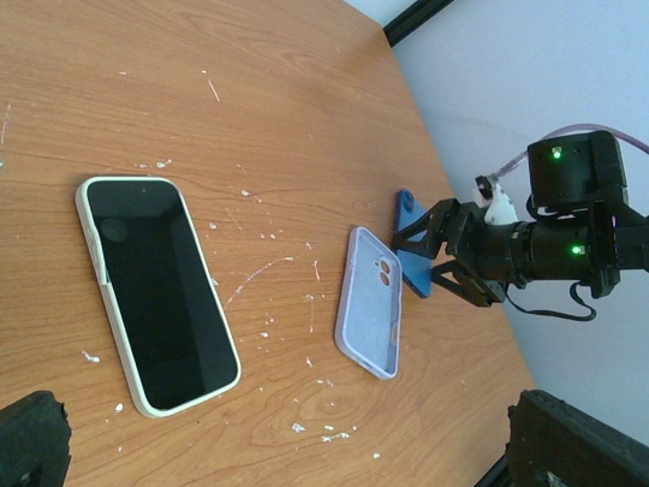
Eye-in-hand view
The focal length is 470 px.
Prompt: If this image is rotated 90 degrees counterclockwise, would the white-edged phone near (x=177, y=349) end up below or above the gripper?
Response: below

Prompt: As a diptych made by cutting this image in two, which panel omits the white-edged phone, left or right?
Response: right

